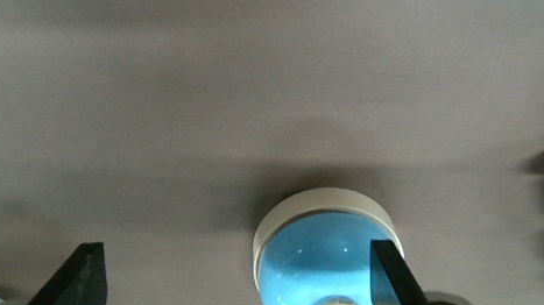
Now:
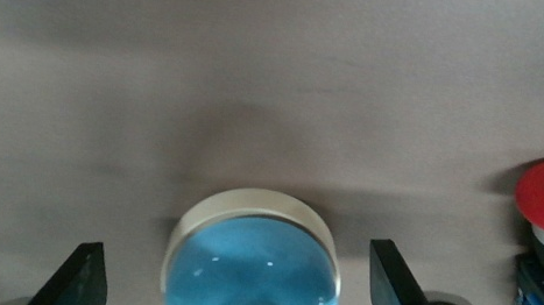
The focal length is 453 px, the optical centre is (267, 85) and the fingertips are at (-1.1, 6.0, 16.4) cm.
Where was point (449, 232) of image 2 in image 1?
[492, 209]
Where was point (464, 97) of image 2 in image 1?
[497, 93]
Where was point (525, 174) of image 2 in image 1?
out of view
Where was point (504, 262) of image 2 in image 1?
out of view
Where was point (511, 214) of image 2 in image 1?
out of view
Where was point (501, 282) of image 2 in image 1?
[542, 249]
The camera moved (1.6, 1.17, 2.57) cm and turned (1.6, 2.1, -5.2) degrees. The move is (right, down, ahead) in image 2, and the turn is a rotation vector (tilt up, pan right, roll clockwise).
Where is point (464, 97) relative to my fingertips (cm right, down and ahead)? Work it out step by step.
Match in image 1: (497, 93)
Lens distortion: small
Without the rotation = (497, 93) rotated by (-1.6, -2.1, 5.2) degrees = (475, 125)
Disparity in y = 125 - 97 = 28 px
Pixels from centre = 125 - 85 = 40 px
Depth = (focal length * move down - pixels from centre * move ahead) / disparity = (453 * 1.17 - 40 * 2.57) / 28 = (530.01 - 102.8) / 28 = 427.21 / 28 = 15.3 cm
Right of the camera = (x - centre x) * depth / focal length = (464 - 267) * 15.3 / 453 = 6.7 cm
Down from the camera = (y - centre y) * depth / focal length = (97 - 85) * 15.3 / 453 = 0.4 cm
Offset = (right, down, depth) - fingertips = (6.7, 0.4, 15.3) - (-1.1, 6.0, 16.4) = (7.8, -5.6, -1.1) cm
Between the fingers? no
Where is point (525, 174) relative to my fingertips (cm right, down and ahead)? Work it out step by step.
Match in image 1: out of view, so can't triangulate
Depth by eye ≈ 14.6 cm
Right of the camera = (x - centre x) * depth / focal length = (525 - 267) * 14.6 / 453 = 8.3 cm
Down from the camera = (y - centre y) * depth / focal length = (174 - 85) * 14.6 / 453 = 2.9 cm
Offset = (right, down, depth) - fingertips = (8.3, 2.9, 14.6) - (-1.1, 6.0, 16.4) = (9.4, -3.1, -1.8) cm
Between the fingers? no
